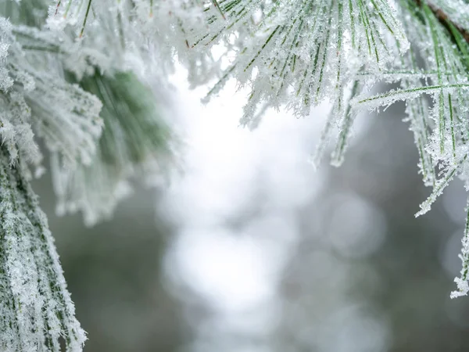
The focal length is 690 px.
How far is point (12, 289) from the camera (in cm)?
27.5
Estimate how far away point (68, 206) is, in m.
0.442
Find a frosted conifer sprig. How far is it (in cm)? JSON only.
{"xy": [116, 149], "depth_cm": 41.4}
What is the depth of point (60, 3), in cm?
27.2
